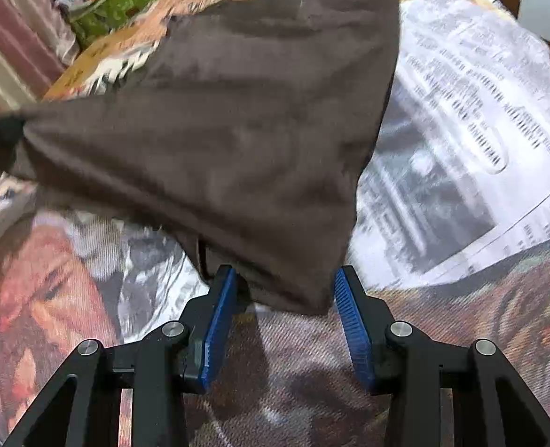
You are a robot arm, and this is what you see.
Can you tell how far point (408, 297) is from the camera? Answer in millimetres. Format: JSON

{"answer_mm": 114}

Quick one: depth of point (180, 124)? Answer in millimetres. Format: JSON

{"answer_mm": 159}

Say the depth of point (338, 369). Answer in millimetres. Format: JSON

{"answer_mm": 106}

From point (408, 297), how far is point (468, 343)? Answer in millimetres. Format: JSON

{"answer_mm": 36}

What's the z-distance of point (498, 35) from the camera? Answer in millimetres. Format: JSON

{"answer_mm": 137}

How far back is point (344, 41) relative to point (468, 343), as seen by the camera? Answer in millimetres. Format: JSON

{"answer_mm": 74}

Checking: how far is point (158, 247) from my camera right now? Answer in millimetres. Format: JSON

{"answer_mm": 142}

